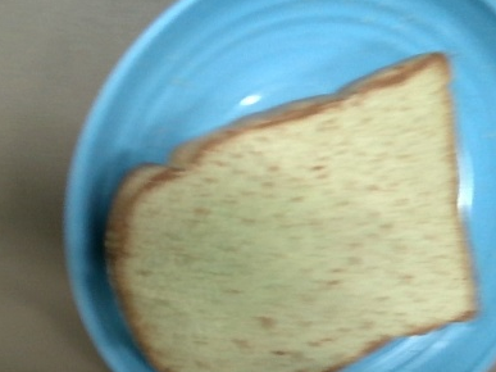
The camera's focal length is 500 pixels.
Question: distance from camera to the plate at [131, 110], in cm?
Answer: 17.0 cm.

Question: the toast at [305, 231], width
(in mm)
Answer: 136 mm.

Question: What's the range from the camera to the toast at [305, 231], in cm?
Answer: 18.2 cm.

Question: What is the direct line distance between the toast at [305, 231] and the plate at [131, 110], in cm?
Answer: 7.5 cm.

